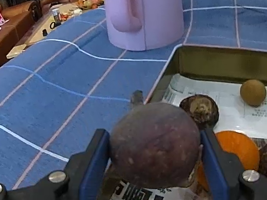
Question: How much is the width of the round purple fruit seen at (154, 143) (centimeters)? Say it as you would aloud.
Answer: Four centimetres

Question: From this vantage point, how far off is the round purple fruit seen at (154, 143) (centimeters)? Say it as you would aloud.
Answer: Ten centimetres

